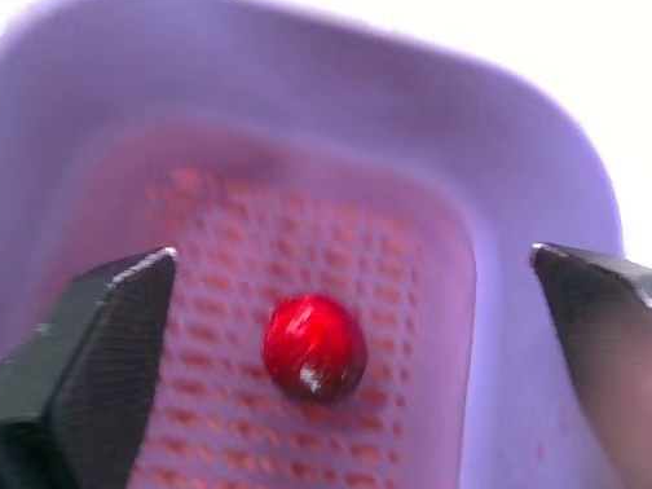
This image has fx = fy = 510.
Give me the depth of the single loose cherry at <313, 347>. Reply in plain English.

0.143 metres from the camera.

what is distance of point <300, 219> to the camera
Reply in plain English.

Maybe 0.163 metres.

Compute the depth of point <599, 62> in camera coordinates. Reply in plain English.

Maybe 0.217 metres.

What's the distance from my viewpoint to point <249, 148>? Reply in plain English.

Roughly 0.163 metres from the viewpoint.

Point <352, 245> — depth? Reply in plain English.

Depth: 0.165 metres.

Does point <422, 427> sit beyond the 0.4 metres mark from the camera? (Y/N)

N

